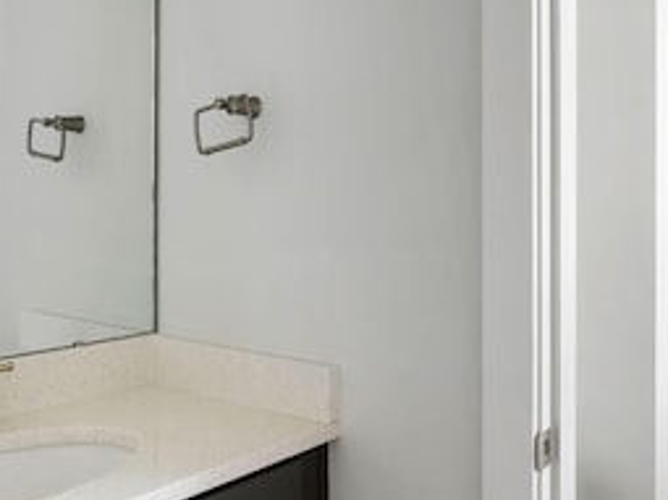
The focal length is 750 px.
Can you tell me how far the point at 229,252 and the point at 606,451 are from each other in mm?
1232

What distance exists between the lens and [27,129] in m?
1.68

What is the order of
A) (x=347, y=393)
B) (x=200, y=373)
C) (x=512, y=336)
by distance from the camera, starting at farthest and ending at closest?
1. (x=200, y=373)
2. (x=347, y=393)
3. (x=512, y=336)

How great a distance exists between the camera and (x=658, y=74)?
194 cm

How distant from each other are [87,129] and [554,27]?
1.05m

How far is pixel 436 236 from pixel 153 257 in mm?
778

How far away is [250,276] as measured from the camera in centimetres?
161

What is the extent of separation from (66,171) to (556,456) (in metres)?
1.17

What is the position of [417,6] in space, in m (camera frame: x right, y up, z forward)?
(0.15, 0.43, 1.29)

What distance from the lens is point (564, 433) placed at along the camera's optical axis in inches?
47.9

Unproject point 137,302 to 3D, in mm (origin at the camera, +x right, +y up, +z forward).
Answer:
(-425, -113, 1809)

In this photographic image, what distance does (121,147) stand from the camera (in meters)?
1.76

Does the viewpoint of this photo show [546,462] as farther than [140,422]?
No

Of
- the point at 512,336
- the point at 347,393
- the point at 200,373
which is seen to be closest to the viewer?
the point at 512,336

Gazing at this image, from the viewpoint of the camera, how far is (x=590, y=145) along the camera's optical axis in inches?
82.0

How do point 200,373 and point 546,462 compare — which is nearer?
point 546,462

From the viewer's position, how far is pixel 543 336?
3.83 ft

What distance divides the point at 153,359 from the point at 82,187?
1.37 feet

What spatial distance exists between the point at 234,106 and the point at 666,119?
4.00 feet

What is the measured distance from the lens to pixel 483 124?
1.19 metres

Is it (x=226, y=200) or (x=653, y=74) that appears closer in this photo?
(x=226, y=200)

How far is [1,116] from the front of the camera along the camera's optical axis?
1.64m

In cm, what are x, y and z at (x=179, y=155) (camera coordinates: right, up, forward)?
(-33, 21, 175)
